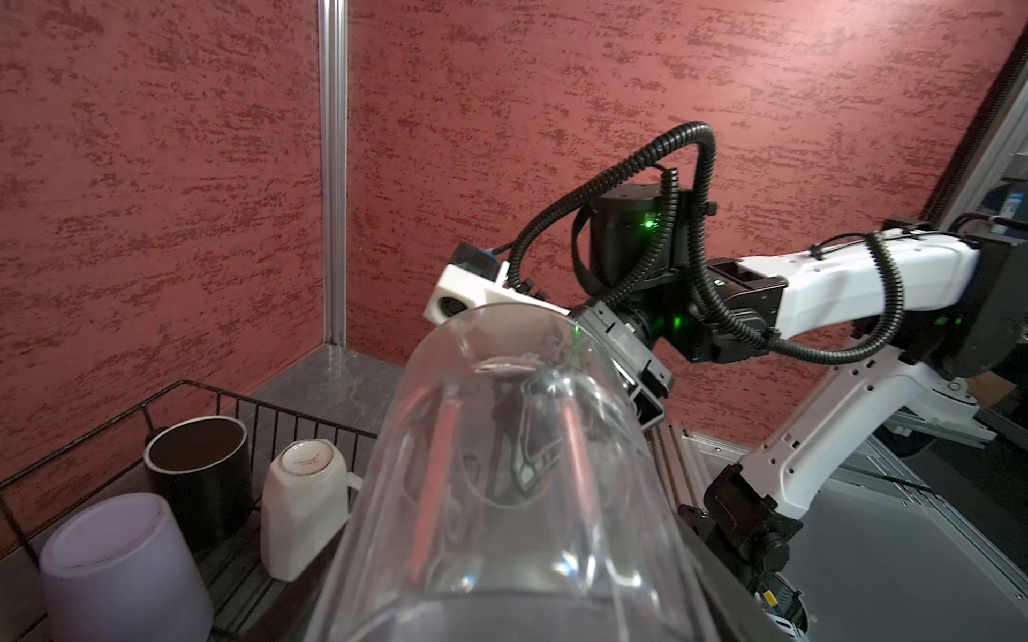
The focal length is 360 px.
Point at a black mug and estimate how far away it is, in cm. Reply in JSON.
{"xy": [198, 453], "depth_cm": 35.6}
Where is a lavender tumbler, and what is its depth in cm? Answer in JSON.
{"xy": [123, 582], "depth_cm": 24.1}
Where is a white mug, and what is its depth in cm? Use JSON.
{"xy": [305, 500], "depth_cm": 33.5}
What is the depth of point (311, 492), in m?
0.337
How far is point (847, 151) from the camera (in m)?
0.559
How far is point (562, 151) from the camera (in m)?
0.636
